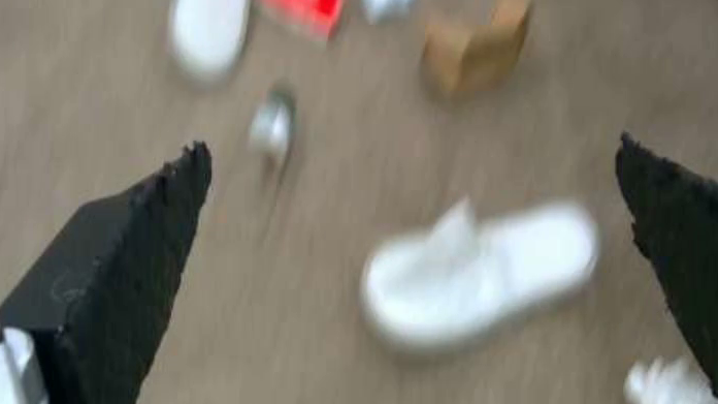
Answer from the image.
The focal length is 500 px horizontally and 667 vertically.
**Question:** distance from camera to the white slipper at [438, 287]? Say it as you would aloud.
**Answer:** fifty-one centimetres

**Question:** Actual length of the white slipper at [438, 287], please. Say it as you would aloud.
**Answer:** twenty-six centimetres

